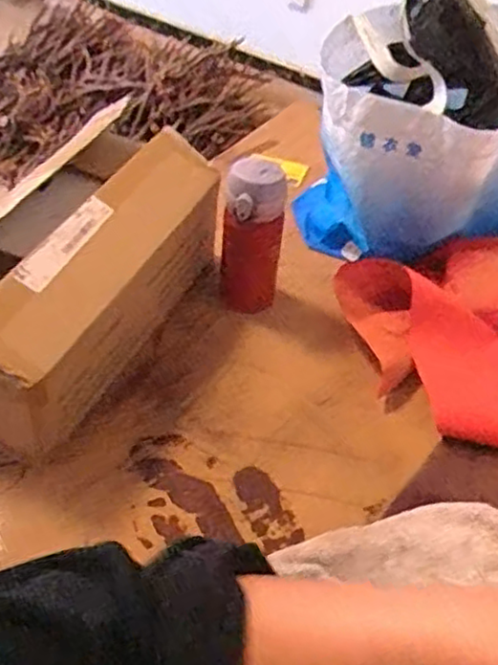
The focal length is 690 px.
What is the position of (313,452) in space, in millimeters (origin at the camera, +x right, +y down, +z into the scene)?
(63, 118, 672)

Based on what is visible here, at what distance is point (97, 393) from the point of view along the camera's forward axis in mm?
667

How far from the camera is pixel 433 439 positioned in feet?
2.247

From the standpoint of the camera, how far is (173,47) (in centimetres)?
265.4

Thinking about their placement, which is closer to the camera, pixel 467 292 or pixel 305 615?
pixel 305 615

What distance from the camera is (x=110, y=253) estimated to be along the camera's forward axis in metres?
0.649

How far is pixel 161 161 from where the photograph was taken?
73.5cm

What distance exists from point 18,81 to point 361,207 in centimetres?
222.6

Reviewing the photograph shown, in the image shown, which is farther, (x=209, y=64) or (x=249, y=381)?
(x=209, y=64)

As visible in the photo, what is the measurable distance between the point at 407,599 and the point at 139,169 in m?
0.543

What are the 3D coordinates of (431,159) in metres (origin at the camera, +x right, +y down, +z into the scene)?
(0.192, -0.182, 0.747)

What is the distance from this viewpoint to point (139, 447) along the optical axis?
65.8 cm

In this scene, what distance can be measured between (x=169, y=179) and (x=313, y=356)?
0.243 m

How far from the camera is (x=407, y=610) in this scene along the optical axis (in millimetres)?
289

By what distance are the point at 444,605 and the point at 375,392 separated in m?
0.440

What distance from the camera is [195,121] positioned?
2449mm

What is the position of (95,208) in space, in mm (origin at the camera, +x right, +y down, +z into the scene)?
(-151, -121, 677)

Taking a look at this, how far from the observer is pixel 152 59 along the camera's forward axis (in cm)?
262.4

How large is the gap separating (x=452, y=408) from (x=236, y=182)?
318mm

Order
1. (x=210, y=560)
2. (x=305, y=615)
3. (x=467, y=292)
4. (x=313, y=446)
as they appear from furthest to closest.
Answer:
(x=467, y=292) > (x=313, y=446) > (x=210, y=560) > (x=305, y=615)

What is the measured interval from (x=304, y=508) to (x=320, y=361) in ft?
0.598

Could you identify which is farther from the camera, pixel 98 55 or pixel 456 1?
pixel 98 55

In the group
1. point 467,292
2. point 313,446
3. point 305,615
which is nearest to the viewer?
point 305,615
